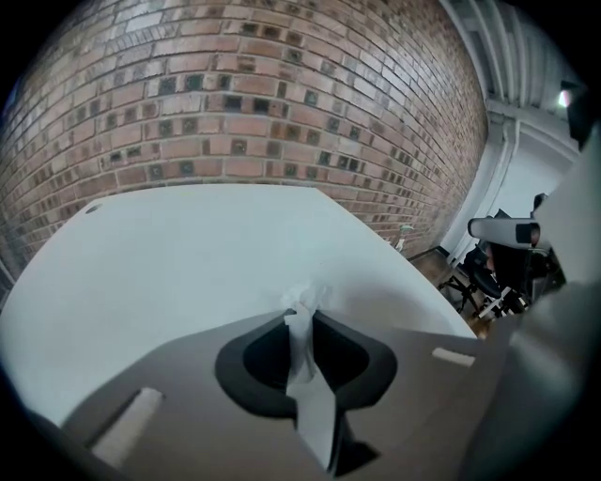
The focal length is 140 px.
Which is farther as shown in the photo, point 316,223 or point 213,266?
point 316,223

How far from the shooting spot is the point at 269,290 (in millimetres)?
146

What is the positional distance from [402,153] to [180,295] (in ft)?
3.01

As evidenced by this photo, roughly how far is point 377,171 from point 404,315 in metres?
0.64

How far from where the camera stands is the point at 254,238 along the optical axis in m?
0.21

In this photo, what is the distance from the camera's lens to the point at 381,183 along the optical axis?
24.62 inches

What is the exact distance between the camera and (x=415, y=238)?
1230 millimetres

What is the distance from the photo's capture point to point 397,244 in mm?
1097

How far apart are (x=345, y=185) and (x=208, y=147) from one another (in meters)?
0.51

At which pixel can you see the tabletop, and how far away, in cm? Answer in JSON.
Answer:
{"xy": [187, 253], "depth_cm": 15.7}

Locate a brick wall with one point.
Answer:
(235,102)

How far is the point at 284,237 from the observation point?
226 millimetres

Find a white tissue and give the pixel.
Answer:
[305, 299]

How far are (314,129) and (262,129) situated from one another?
16.4 centimetres

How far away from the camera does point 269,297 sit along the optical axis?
14.3 centimetres

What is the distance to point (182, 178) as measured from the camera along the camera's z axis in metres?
0.33

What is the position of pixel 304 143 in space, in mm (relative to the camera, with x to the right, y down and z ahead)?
(16, -310, 405)

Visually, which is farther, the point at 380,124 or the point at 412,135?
the point at 412,135

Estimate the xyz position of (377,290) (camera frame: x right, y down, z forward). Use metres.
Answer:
(0.101, 0.067, 0.163)

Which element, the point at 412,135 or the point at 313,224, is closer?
the point at 313,224
